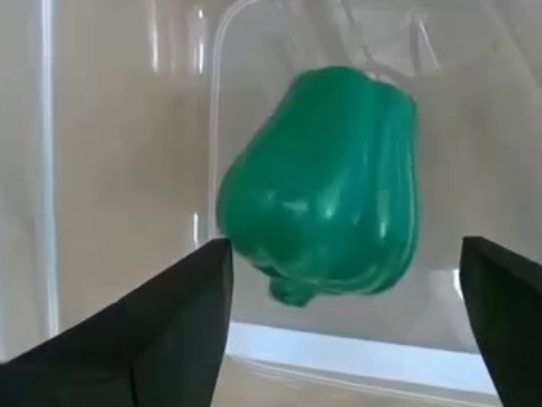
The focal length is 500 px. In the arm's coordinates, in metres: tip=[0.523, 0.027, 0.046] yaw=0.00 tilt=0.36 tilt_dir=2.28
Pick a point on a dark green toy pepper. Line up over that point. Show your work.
Dark green toy pepper: pixel (324, 188)
Where the gripper would land: (356, 254)
Offset right in the image ≈ -0.007 m
Offset up in the image ≈ 0.015 m
Image right, in the arm's axes = (cos(yaw), sin(yaw)) = (cos(0.00), sin(0.00)) = (1.000, 0.000)
Image up, in the arm's axes = (-sin(yaw), cos(yaw)) = (0.000, 1.000)
Move = offset right * image right + offset up * image up = -0.007 * (1.000, 0.000) + 0.015 * (0.000, 1.000) = (-0.007, 0.015) m
New position = tip + move = (0.523, 0.027) + (-0.007, 0.015) = (0.516, 0.042) m
Distance to move = sqrt((-0.007)^2 + 0.015^2) = 0.017 m
Lined up to begin with (within 0.02 m)? 0.017 < 0.02, so yes
